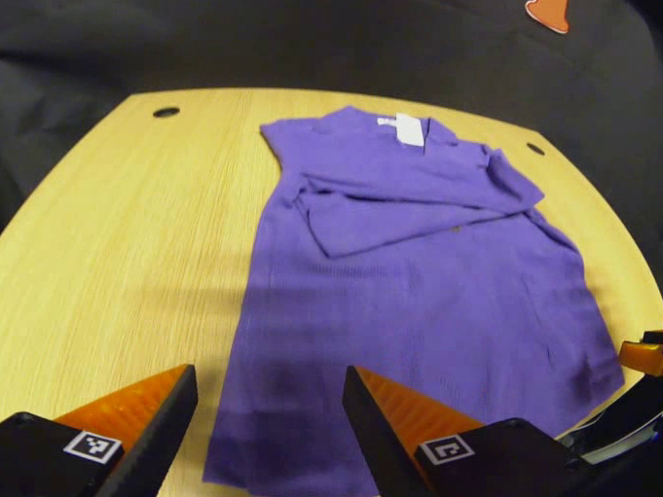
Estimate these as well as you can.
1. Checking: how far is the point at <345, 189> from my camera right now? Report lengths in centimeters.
35.9 cm
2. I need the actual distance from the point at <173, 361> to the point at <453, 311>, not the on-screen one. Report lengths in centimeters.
24.3 cm
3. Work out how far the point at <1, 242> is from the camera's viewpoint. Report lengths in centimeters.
22.2 cm
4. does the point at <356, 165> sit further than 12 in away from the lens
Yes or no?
yes
